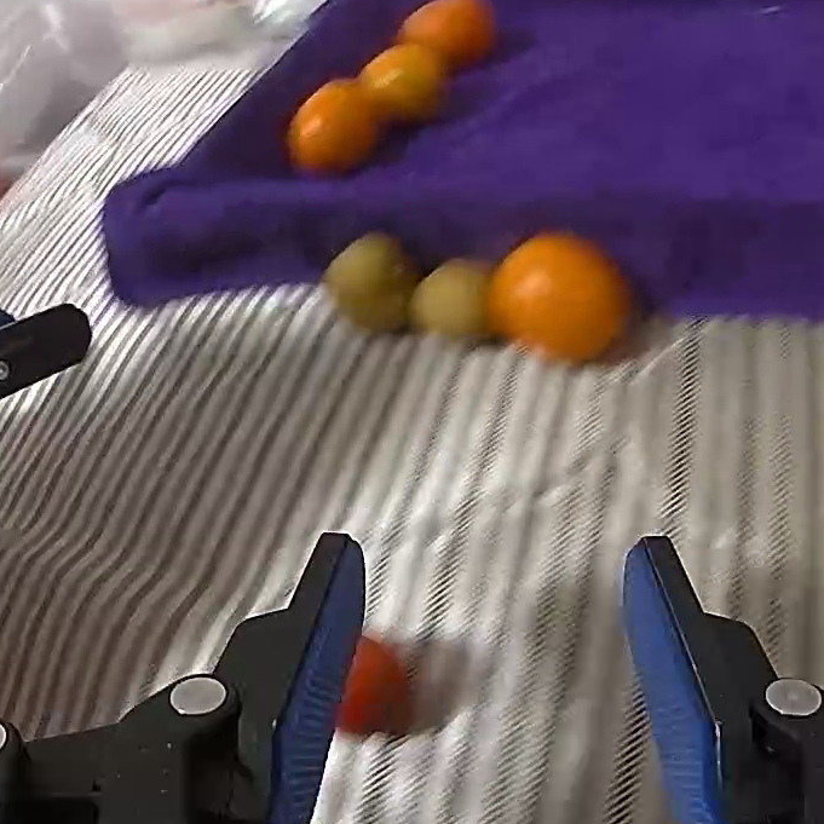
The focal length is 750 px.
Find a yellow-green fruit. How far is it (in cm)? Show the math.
Location: (373, 281)
Endpoints: (347, 247), (402, 328)
Apparent size = √((402 - 347)² + (328 - 247)²) = 98 px
Real size ≈ 2.8 cm
Distance from the camera = focal length · real size / apparent size = 750 · 2.8 / 98 = 21.4 cm
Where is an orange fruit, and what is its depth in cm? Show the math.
Location: (562, 298)
Endpoints: (498, 266), (626, 330)
Apparent size = √((626 - 498)² + (330 - 266)²) = 143 px
Real size ≈ 3.6 cm
Distance from the camera = focal length · real size / apparent size = 750 · 3.6 / 143 = 18.9 cm
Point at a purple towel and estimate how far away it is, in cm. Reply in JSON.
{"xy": [690, 101], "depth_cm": 25.9}
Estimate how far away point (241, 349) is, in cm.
23.2
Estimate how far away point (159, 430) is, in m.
0.215
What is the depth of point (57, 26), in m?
0.522
